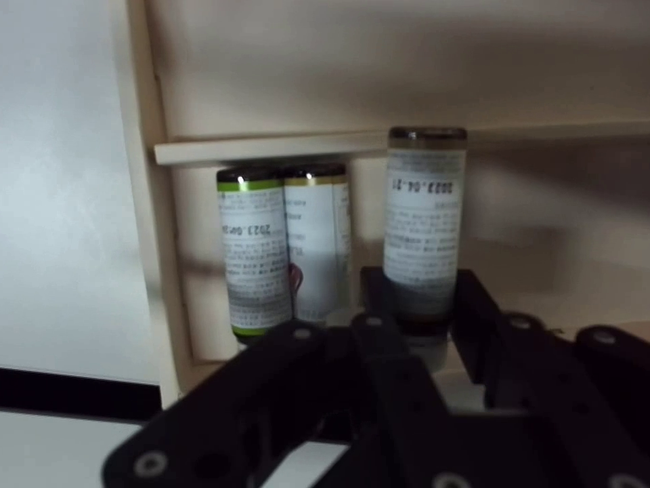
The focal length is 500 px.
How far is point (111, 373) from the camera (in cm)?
20.0
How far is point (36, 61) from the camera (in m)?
0.175
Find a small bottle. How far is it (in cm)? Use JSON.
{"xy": [250, 184], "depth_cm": 16.5}
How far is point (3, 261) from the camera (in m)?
0.187
